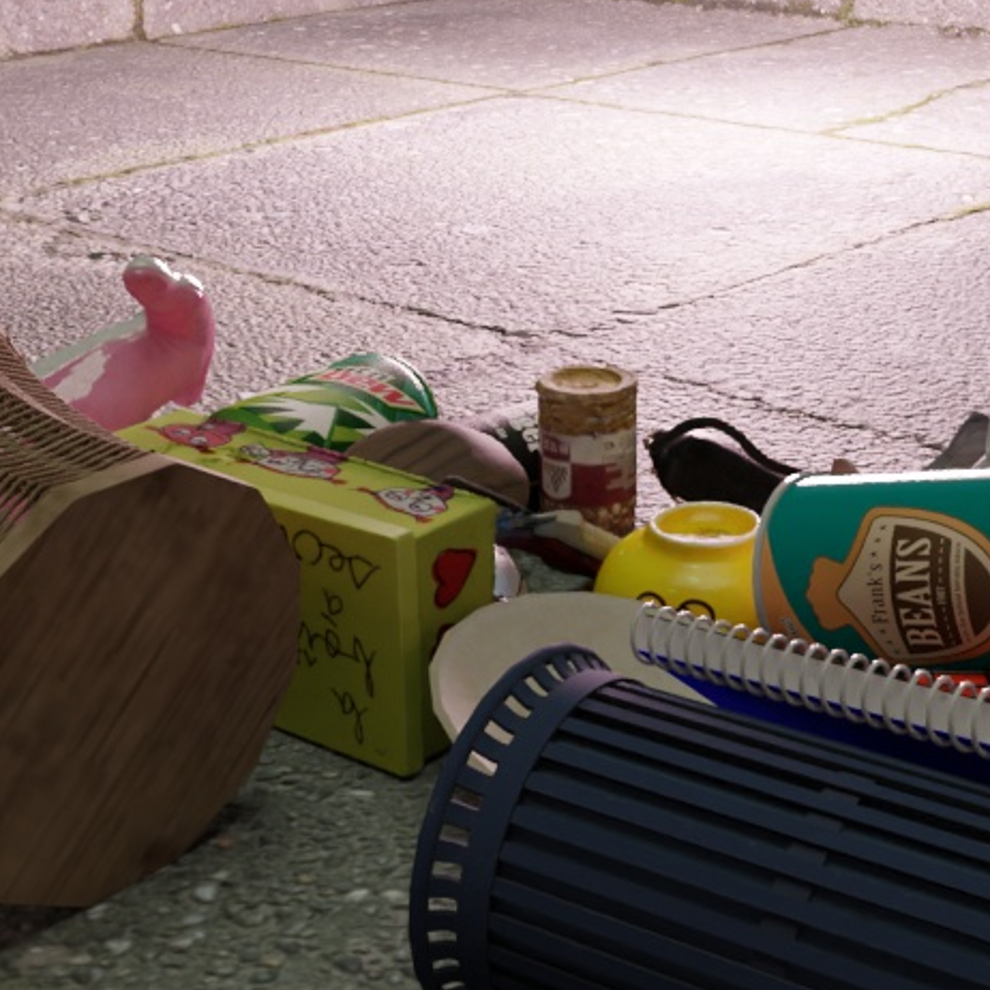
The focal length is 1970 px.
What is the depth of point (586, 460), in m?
1.065
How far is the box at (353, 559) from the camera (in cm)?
94.3
